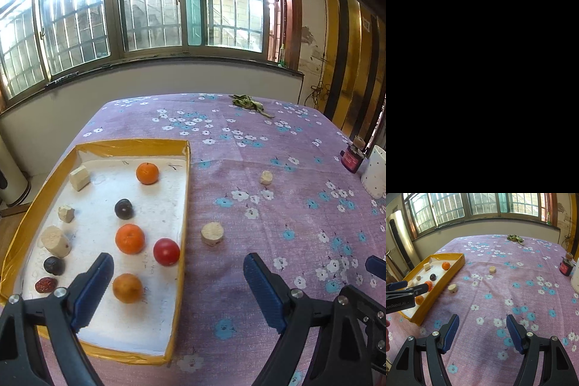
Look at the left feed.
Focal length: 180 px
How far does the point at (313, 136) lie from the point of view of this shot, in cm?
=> 44.0 cm
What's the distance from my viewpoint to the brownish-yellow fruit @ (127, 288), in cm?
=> 15.0 cm
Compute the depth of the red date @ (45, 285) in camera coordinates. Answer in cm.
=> 14.4 cm
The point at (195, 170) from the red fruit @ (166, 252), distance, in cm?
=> 16.8 cm
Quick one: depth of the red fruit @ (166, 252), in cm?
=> 18.3 cm
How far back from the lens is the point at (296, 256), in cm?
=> 20.5 cm
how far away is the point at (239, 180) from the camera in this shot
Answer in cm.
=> 29.4 cm
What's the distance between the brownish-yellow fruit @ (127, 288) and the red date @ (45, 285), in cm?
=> 11.4 cm
